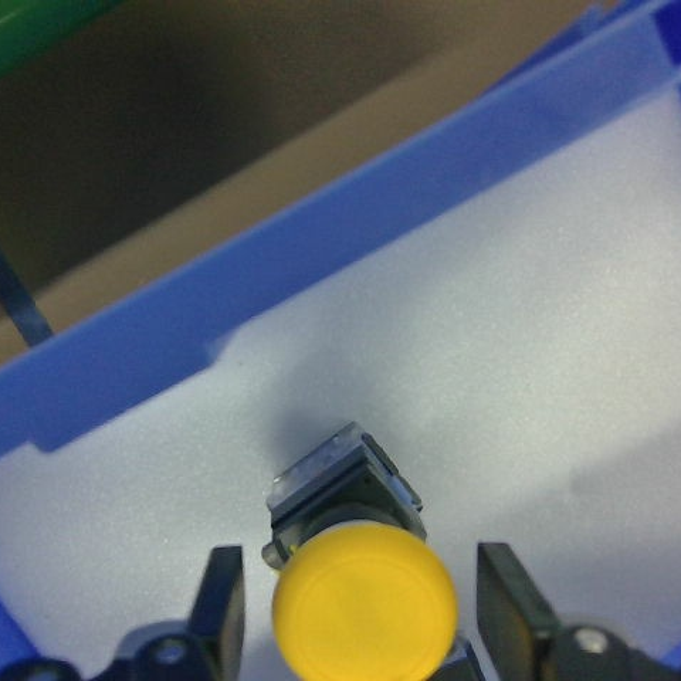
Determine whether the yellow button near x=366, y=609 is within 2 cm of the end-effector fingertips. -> no
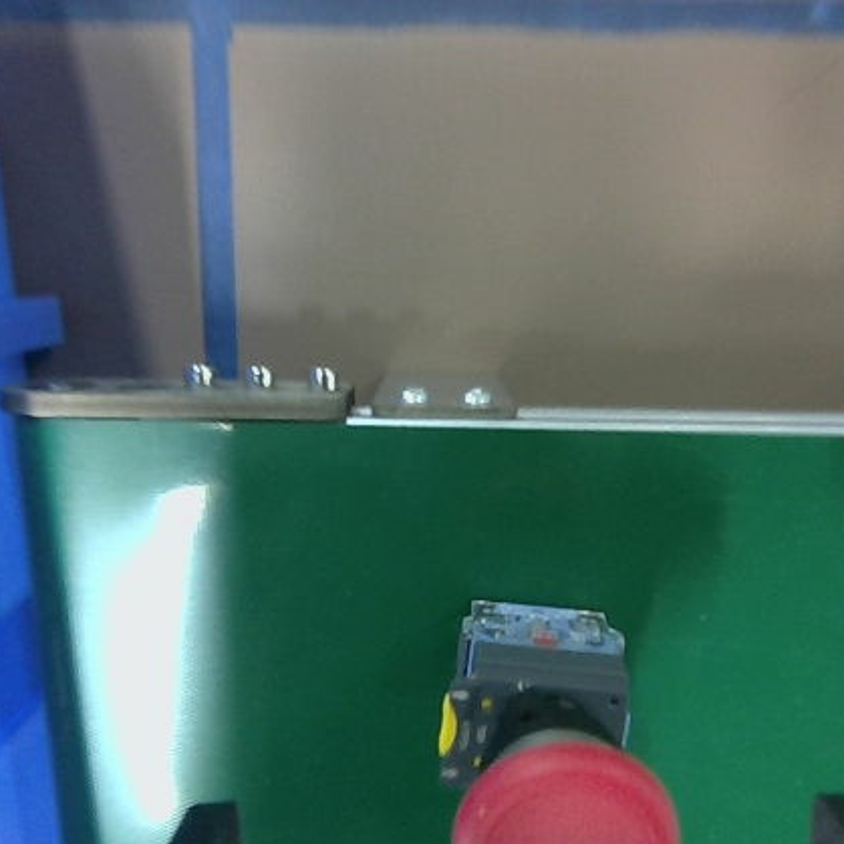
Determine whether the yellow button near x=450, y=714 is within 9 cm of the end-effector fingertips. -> yes
